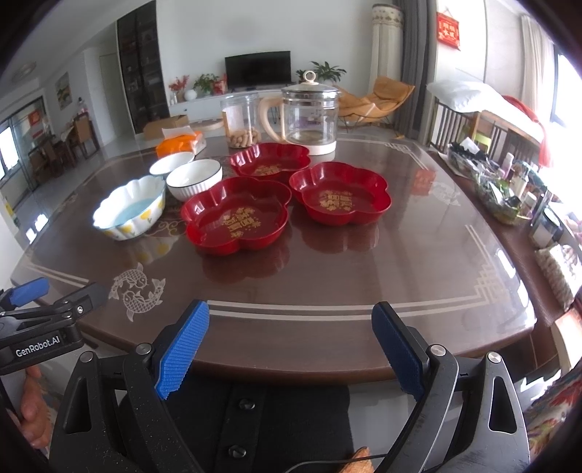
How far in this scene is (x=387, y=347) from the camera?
0.287 ft

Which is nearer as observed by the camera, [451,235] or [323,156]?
[451,235]

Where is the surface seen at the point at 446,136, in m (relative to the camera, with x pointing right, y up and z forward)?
(1.567, 1.028, 1.630)

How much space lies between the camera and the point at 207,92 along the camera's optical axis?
2464 mm

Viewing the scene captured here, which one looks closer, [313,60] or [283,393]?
[283,393]

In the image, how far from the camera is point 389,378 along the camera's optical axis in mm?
197

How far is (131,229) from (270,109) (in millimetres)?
517

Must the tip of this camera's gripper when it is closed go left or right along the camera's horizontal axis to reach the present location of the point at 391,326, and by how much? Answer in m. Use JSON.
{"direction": "right", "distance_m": 0.044}

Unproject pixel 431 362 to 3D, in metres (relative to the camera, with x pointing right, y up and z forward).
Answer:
(0.052, -0.044, 0.061)

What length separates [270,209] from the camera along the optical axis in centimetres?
37.6

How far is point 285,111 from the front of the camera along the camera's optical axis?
1.697 ft

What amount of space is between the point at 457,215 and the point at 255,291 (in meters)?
0.43

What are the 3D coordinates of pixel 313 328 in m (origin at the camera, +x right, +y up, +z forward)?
(0.028, -0.097, 0.236)

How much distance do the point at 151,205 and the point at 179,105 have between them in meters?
3.13

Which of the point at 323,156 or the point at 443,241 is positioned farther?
the point at 323,156

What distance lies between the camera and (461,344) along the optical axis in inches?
7.70

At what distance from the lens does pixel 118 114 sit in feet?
9.83

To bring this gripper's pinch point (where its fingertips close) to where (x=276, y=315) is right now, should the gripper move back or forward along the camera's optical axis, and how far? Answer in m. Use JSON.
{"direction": "forward", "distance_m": 0.120}

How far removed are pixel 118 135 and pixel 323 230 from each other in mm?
5108

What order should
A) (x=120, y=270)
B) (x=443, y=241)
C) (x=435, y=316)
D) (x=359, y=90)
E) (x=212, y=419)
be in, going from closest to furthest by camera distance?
(x=212, y=419)
(x=435, y=316)
(x=120, y=270)
(x=443, y=241)
(x=359, y=90)

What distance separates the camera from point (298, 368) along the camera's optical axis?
20.3 cm

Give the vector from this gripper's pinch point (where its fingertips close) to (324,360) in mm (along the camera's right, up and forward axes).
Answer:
(37, -88, 79)

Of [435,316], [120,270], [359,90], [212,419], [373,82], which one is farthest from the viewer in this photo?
[359,90]

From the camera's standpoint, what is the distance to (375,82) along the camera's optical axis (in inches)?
82.57

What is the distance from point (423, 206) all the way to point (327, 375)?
0.37m

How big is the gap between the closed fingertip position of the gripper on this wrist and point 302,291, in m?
0.14

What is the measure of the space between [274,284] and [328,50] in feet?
10.05
